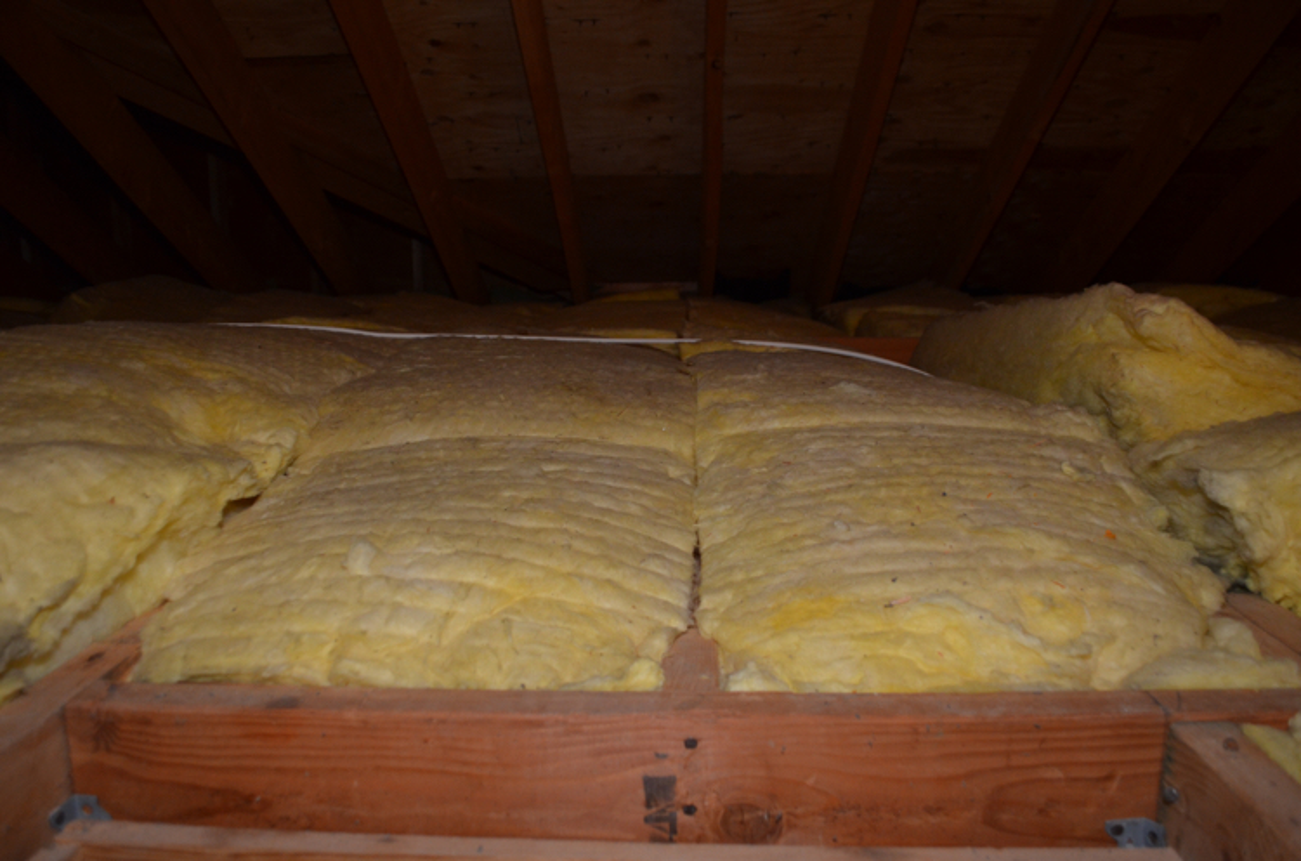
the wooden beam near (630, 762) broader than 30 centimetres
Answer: No
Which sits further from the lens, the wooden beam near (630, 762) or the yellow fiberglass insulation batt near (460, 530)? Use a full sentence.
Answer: Of the yellow fiberglass insulation batt near (460, 530) and the wooden beam near (630, 762), the camera is farther from the yellow fiberglass insulation batt.
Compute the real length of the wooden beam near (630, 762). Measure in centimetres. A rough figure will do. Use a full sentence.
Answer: The true length of the wooden beam near (630, 762), not its pixel size, is 107 centimetres.
